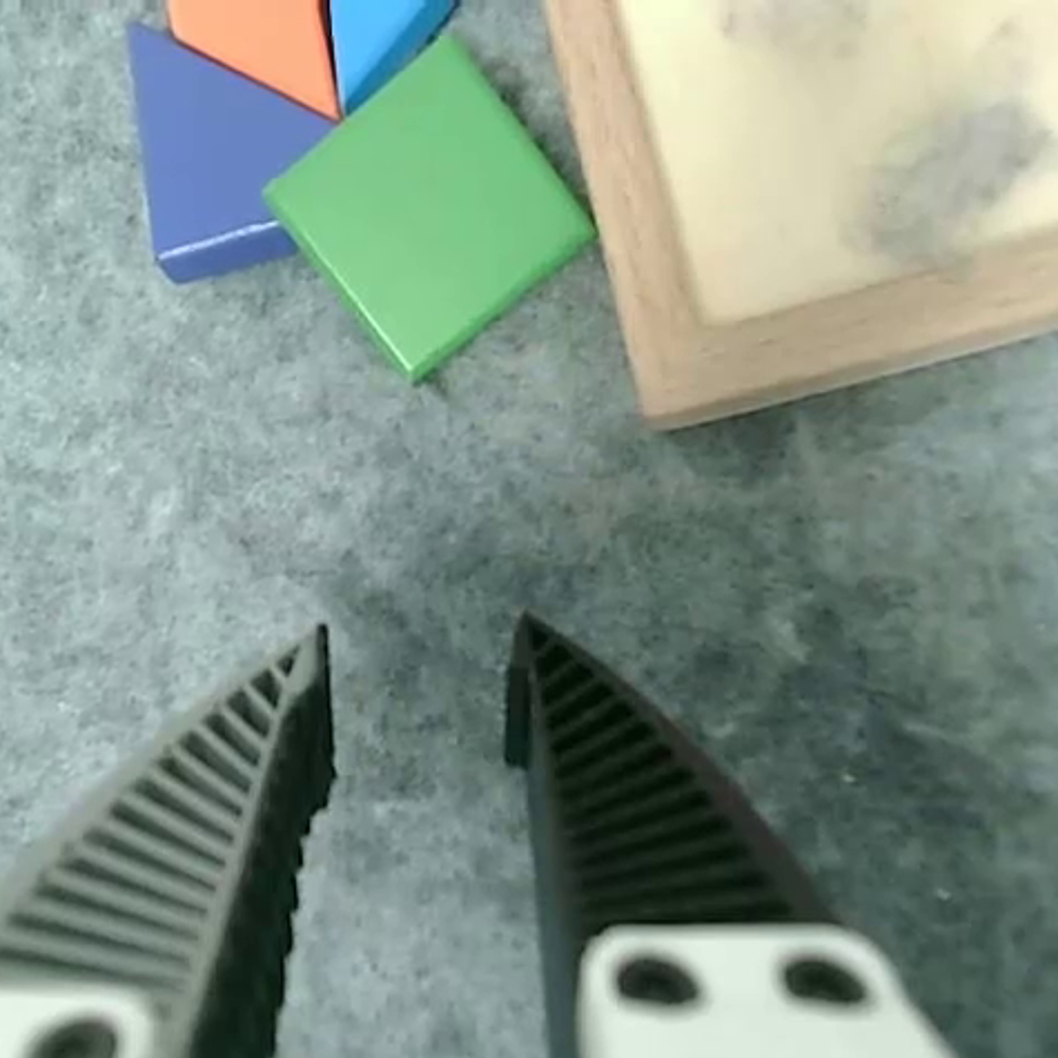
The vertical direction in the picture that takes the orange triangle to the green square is down.
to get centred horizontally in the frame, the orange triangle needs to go right.
